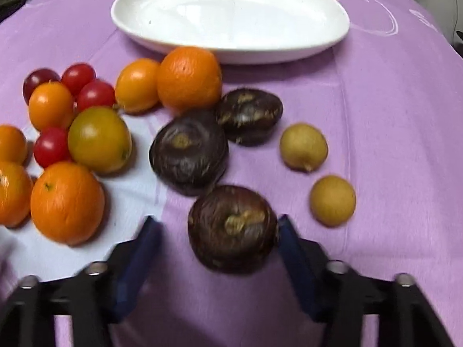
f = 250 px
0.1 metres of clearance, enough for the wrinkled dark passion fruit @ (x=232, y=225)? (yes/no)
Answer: yes
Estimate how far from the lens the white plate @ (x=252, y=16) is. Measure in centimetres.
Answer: Roughly 23.9 centimetres from the viewpoint.
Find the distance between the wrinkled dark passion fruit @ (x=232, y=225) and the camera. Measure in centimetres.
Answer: Roughly 10.3 centimetres.
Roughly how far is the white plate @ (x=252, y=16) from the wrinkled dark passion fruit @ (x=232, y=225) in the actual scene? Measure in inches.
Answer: 9.3 inches
